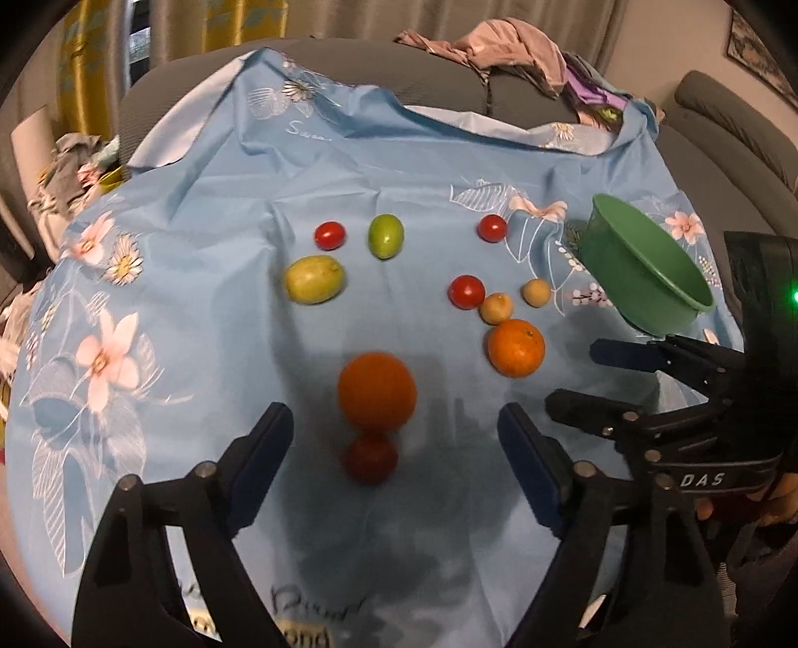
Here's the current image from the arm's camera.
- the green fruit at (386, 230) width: 30 mm
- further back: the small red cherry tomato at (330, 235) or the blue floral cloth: the small red cherry tomato
